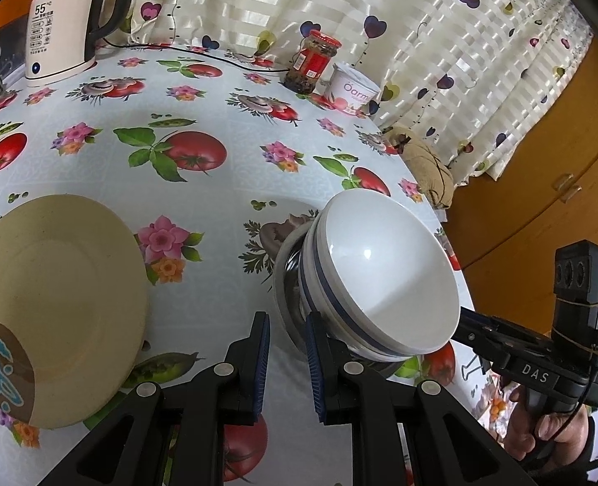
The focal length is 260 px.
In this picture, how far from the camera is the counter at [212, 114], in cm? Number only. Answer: 28.1
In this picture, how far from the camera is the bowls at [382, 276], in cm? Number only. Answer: 16.7
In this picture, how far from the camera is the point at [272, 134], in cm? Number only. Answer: 31.1
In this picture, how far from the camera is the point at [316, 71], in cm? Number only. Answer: 40.9
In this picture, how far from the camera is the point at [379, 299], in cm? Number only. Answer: 16.6
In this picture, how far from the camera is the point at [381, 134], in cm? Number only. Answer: 49.5
